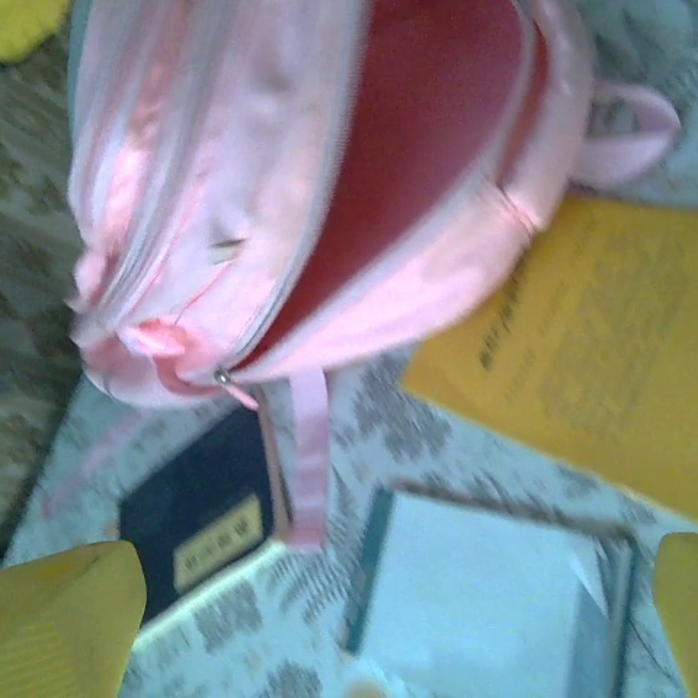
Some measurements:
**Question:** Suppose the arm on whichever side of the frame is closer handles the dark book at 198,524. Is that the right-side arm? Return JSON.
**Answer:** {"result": "no"}

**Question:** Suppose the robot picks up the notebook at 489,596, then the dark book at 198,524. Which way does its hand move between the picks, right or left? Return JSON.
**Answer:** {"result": "left"}

